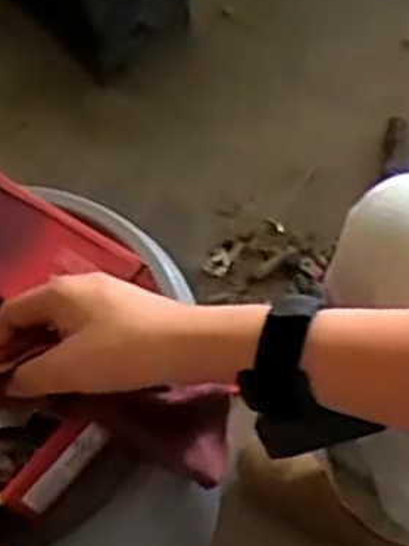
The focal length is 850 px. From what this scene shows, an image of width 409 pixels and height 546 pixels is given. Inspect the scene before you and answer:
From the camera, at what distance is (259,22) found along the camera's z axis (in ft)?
3.951

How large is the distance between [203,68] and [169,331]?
2.907ft

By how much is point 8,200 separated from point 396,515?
415 mm

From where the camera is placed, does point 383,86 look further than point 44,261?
Yes

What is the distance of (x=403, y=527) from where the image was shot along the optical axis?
2.410ft

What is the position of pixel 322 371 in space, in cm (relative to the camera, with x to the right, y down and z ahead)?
(5.6, 4.7, 40.0)

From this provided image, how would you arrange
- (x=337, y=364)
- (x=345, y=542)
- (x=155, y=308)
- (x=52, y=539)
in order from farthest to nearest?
(x=345, y=542) > (x=52, y=539) > (x=155, y=308) > (x=337, y=364)

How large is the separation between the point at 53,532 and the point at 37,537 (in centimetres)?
1.2

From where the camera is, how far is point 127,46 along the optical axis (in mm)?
1236

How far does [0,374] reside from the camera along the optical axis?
0.464 m

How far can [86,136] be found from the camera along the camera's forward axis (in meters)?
1.146

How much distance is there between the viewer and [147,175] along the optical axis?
3.537ft

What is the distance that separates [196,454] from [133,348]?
166mm

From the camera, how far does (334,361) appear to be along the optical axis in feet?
1.303

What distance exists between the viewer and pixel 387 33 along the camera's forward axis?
125.1cm

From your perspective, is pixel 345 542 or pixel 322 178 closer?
pixel 345 542

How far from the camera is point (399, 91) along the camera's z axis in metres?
1.124

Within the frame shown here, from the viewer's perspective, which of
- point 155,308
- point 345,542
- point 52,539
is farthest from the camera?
point 345,542

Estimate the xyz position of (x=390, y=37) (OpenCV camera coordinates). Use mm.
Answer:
(274, -347, 1243)

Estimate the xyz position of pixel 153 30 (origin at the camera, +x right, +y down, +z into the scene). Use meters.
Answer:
(-0.070, -0.342, 1.213)

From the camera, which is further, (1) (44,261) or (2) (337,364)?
(1) (44,261)

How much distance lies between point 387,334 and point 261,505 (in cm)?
49.1

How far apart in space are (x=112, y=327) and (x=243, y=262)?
603 millimetres
